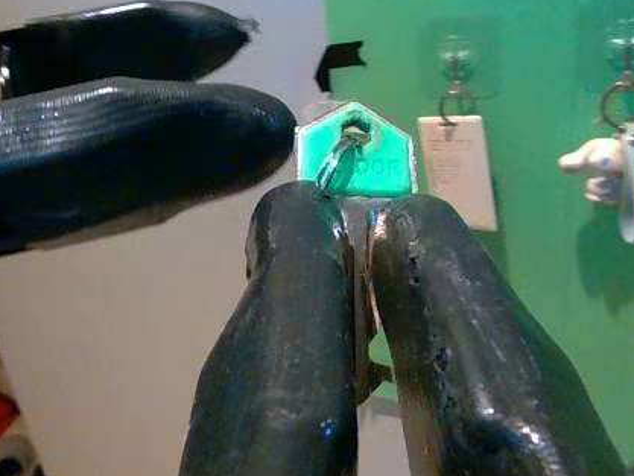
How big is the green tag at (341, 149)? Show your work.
Physical size: about 2.2 cm
Edge pixels: (297, 149), (412, 149)
Size in pixels = 412 - 297 = 115 px
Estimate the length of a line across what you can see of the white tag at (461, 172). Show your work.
Physical size: about 3.8 cm
Edge pixels: (428, 178), (488, 169)
Size in pixels = sqrt((488 - 428)^2 + (178 - 169)^2) = 61 px
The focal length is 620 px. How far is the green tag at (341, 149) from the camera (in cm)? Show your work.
Depth = focal length * physical size / size in pixels = 620 * 2.2 / 115 = 11.9 cm
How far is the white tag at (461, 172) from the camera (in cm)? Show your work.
Depth = focal length * physical size / size in pixels = 620 * 3.8 / 61 = 38.6 cm
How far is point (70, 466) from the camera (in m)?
0.888
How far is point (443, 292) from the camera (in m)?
0.069
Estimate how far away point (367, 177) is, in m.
0.112
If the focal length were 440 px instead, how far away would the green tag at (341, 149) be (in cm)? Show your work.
Depth = focal length * physical size / size in pixels = 440 * 2.2 / 115 = 8.4 cm
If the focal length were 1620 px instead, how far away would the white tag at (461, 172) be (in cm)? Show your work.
Depth = focal length * physical size / size in pixels = 1620 * 3.8 / 61 = 100.9 cm
